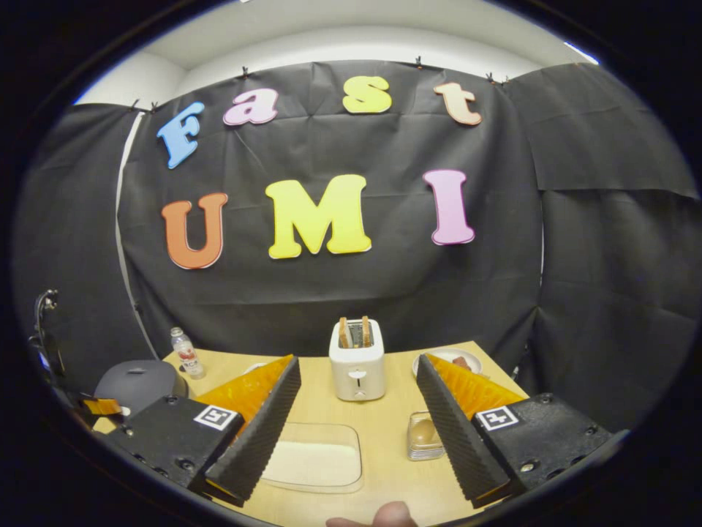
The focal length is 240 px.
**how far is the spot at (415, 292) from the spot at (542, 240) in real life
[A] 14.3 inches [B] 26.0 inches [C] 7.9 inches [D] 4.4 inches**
B

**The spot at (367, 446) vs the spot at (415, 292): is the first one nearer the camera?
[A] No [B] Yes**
B

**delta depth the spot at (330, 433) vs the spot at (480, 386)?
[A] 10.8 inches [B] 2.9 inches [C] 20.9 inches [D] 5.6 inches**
A

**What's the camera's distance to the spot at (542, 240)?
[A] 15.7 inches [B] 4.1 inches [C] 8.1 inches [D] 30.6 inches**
D

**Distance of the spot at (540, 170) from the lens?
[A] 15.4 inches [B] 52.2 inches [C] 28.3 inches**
C

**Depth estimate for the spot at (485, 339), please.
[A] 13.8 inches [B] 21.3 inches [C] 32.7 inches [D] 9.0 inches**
C

